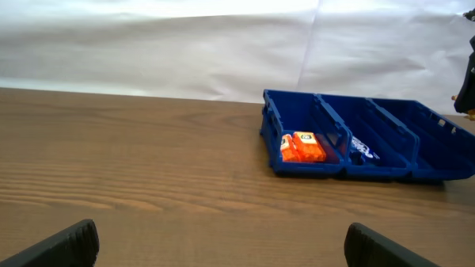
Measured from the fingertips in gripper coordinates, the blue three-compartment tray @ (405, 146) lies 26.3 cm to the right, 9.9 cm down and 28.2 cm forward.
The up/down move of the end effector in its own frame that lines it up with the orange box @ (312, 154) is 11.3 cm down.
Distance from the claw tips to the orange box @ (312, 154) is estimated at 32.4 cm.
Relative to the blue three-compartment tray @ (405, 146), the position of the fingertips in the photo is lower.
